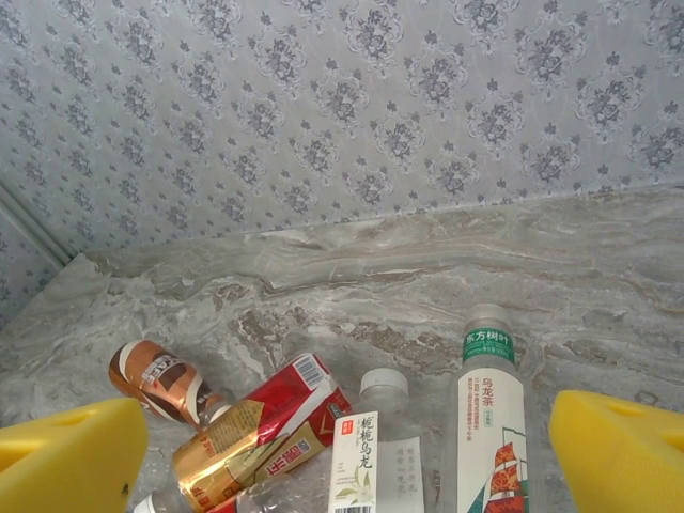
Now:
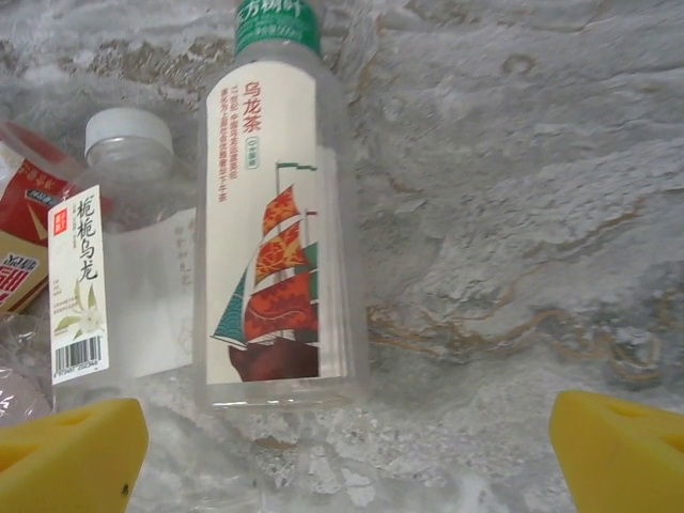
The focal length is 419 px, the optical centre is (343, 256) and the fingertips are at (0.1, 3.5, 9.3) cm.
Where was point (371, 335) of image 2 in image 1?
out of view
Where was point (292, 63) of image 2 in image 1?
[509, 373]
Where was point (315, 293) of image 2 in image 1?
[527, 510]
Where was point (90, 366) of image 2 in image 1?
out of view
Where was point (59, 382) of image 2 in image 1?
out of view
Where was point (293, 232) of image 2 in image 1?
[513, 469]
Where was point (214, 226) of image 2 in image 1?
[463, 454]
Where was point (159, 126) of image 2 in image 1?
[404, 382]
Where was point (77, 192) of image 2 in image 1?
[360, 412]
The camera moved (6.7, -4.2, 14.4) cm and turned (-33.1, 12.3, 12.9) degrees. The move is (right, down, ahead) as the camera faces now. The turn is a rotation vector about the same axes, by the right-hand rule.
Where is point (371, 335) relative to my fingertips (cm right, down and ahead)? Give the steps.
Same point in image 1: out of view, so can't triangulate
Depth by eye ≈ 19.0 cm
Right of the camera = (x - centre x) · depth / focal length = (371 - 343) · 19.0 / 419 = 1.3 cm
Down from the camera = (y - centre y) · depth / focal length = (335 - 256) · 19.0 / 419 = 3.6 cm
From the fingertips = (right, down, depth) - fingertips = (1.3, 3.6, 19.0) - (0.1, 3.5, 9.3) = (1.2, 0.1, 9.7) cm
Between the fingers? no
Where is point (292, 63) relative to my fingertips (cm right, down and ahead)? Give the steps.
Same point in image 1: (509, 373)
Lens distortion: small
Corrected for the turn = (509, 373) rotated by (33.1, -12.3, -12.9) degrees = (407, 96)
Parallax in x = 407 - 292 = 115 px
Pixels from centre = 407 - 343 = 64 px
Depth = (focal length · move right - pixels from centre · move ahead) / parallax = (419 · 6.7 - 64 · 14.4) / 115 = (2807.3 - 921.6) / 115 = 1885.7 / 115 = 16.4 cm
Right of the camera = (x - centre x) · depth / focal length = (292 - 343) · 16.4 / 419 = -2.0 cm
Down from the camera = (y - centre y) · depth / focal length = (63 - 256) · 16.4 / 419 = -7.6 cm
From the fingertips = (right, down, depth) - fingertips = (-2.0, -7.6, 16.4) - (0.1, 3.5, 9.3) = (-2.1, -11.1, 7.1) cm
Between the fingers? no
